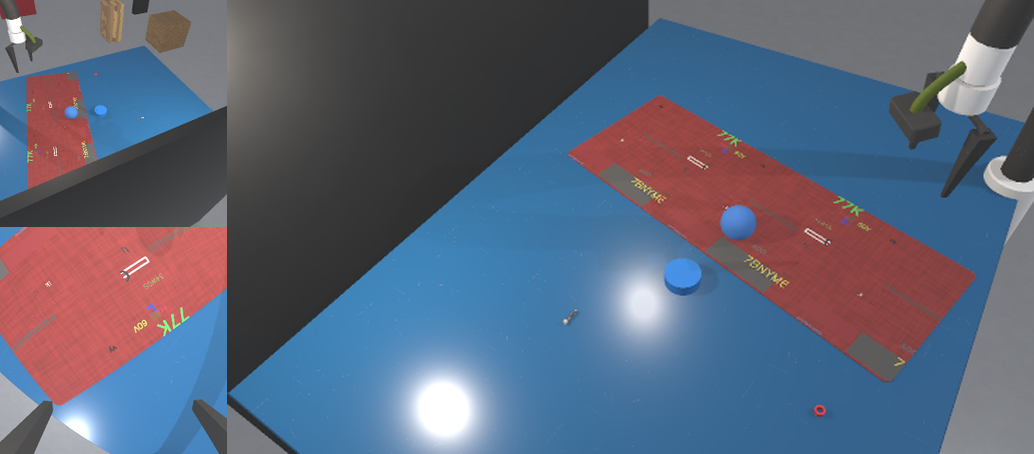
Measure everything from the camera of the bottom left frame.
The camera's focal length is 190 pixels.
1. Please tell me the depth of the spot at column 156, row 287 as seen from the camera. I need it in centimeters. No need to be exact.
25 centimeters
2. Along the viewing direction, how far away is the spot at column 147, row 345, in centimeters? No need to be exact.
26 centimeters
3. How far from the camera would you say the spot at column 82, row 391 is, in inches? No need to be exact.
11 inches
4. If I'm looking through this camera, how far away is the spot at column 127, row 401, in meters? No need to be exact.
0.28 meters
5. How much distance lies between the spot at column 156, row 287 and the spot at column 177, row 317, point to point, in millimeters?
53 millimeters
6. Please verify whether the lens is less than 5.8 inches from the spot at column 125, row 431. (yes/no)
no
